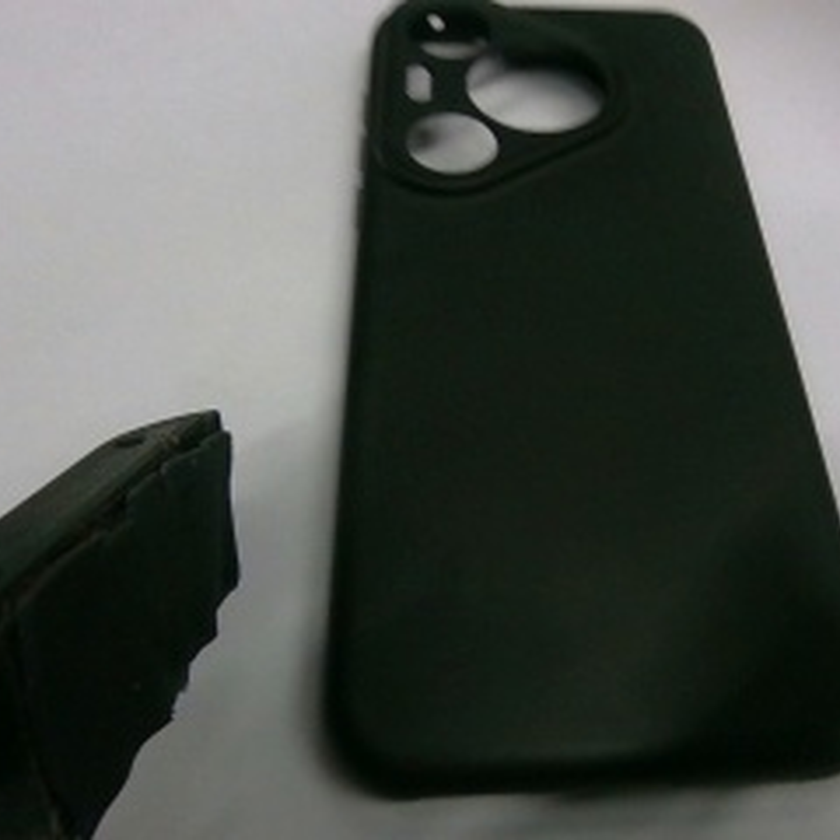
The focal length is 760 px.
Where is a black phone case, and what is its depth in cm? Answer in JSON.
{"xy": [596, 631], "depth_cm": 10.5}
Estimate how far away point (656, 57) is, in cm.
16.8
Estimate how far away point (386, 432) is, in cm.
11.8
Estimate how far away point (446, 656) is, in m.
0.10
